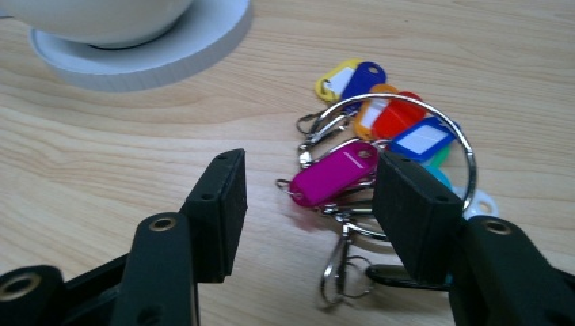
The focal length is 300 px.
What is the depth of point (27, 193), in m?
0.16
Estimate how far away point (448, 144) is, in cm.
16.0
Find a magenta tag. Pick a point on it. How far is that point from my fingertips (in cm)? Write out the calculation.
Where the fingertips would meet: pixel (310, 185), depth: about 11.2 cm
Magenta tag: pixel (332, 175), depth: about 14.1 cm
Forward = object depth - fingertip depth = 14.1 - 11.2 = 2.9 cm
Right of the fingertips: about 1.3 cm
Down from the fingertips: about -0.2 cm
Distance = sqrt(forward^2 + right^2 + down^2) = sqrt(2.9^2 + 1.3^2 + (-0.2)^2) = 3.2 cm
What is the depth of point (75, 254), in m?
0.14
